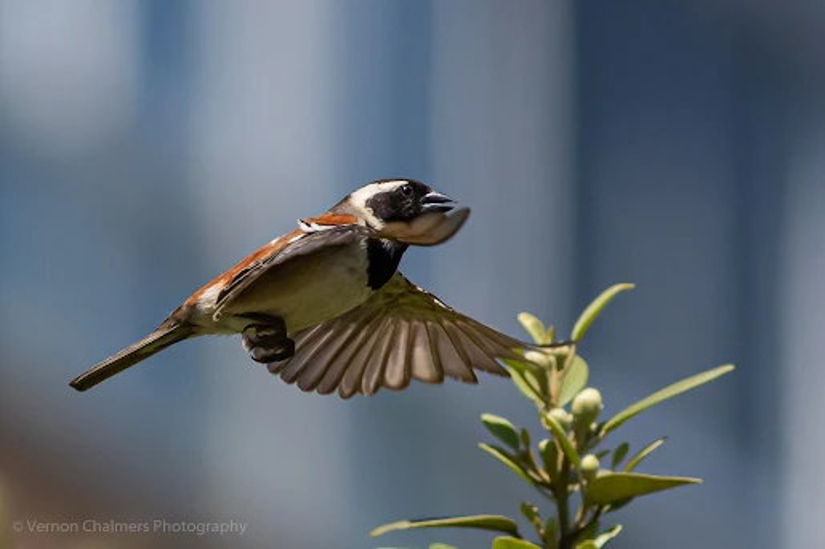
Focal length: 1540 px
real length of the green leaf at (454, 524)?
42 millimeters
